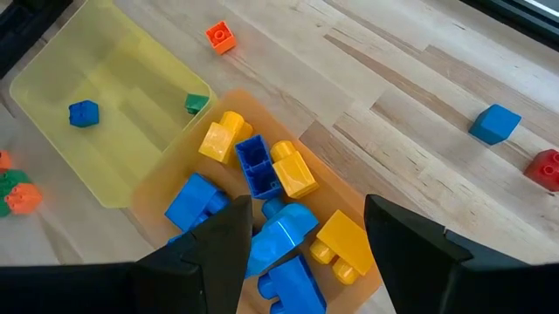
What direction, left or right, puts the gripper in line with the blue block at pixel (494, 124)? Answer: Right
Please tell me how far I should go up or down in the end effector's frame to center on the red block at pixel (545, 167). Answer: 6 centimetres down
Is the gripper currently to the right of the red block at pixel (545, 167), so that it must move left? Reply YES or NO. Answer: NO
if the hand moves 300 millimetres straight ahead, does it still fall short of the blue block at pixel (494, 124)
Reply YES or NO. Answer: NO
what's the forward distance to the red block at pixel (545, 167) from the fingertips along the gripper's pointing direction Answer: 17 centimetres
